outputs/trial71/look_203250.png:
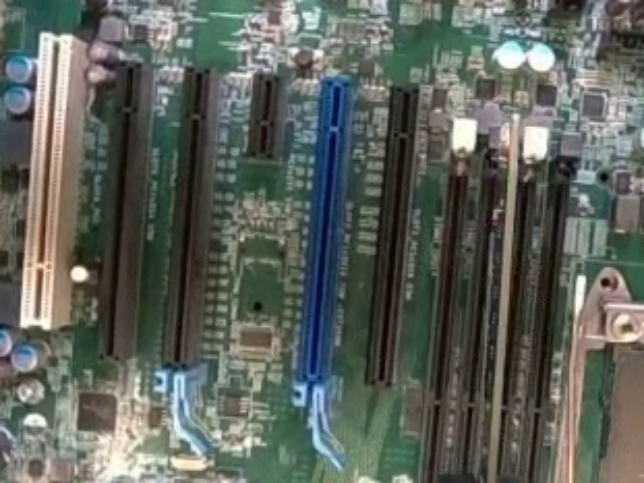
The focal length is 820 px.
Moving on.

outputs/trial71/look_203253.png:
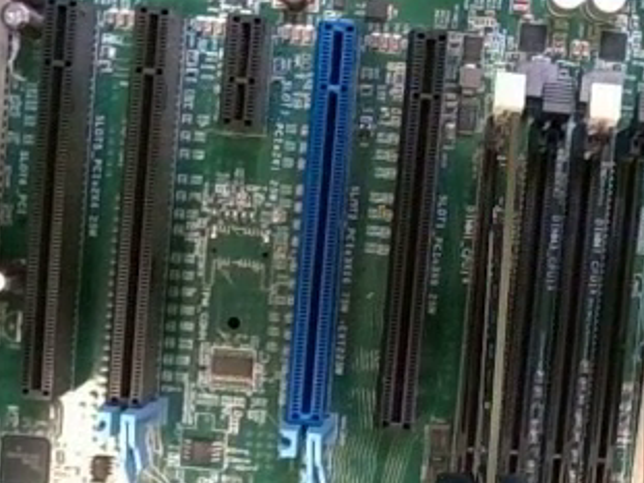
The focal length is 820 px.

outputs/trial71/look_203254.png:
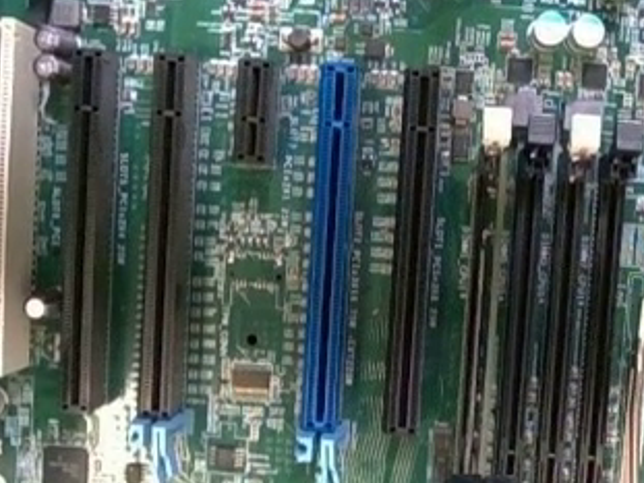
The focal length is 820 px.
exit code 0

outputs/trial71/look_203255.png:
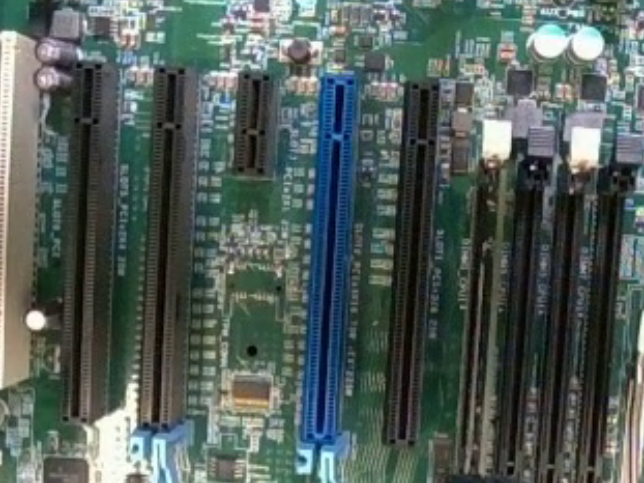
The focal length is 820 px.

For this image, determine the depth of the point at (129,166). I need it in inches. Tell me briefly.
About 8.4 in.

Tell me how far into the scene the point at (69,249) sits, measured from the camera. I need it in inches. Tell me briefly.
About 8.2 in.

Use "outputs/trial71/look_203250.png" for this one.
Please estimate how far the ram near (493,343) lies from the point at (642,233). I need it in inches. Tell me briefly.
Roughly 2.2 in.

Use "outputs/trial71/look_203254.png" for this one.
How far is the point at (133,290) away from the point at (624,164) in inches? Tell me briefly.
Looks like 4.9 in.

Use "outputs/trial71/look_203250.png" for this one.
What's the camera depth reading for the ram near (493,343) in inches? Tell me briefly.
About 9.5 in.

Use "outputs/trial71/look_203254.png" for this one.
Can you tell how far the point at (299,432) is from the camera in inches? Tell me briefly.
About 7.9 in.

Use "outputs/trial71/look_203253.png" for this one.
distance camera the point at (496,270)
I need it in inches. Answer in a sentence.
It's roughly 7.3 in from the lens.

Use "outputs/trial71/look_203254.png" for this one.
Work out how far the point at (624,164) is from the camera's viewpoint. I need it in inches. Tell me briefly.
Roughly 7.3 in.

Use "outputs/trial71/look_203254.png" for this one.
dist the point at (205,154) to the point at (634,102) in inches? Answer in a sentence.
That's roughly 4.3 in.

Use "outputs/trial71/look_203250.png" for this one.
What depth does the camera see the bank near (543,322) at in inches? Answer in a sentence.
It's 9.5 in away.

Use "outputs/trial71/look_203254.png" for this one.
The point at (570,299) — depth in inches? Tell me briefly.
7.8 in from the camera.

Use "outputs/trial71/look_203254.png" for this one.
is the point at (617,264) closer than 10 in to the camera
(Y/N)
Y

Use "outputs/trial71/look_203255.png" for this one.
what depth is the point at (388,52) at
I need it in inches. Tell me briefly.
Roughly 8.1 in from the viewpoint.

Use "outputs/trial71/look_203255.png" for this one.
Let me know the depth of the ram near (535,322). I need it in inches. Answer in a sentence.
It's about 7.9 in away.

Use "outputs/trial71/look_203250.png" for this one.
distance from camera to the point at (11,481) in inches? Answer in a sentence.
It's roughly 10.3 in from the lens.

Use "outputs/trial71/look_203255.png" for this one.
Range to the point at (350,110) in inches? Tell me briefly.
7.8 in, roughly.

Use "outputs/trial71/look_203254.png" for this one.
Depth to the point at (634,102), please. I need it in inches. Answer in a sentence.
I'd say 7.8 in.

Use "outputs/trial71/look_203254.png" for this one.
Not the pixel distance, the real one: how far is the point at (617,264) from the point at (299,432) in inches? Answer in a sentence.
The distance is about 3.5 in.

